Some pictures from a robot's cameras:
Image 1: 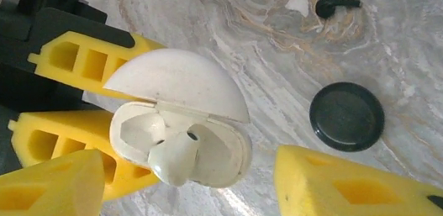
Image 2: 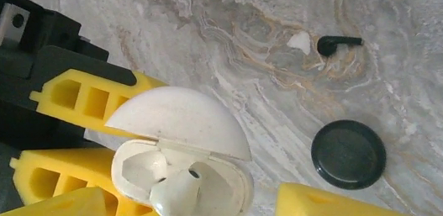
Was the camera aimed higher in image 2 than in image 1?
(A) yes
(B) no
(A)
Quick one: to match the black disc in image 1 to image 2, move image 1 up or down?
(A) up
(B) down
(B)
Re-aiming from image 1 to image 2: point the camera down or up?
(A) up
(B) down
(A)
